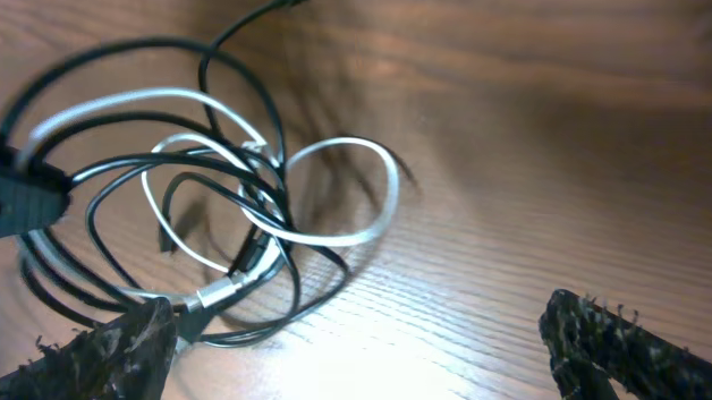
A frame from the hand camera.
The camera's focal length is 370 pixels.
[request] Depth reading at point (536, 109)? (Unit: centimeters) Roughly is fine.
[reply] 19 centimeters
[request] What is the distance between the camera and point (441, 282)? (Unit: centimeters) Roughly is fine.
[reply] 21 centimeters
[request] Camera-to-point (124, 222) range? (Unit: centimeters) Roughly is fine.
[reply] 29 centimeters
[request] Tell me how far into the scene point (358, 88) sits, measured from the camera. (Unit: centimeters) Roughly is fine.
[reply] 23 centimeters
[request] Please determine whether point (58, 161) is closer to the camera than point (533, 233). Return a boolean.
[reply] false
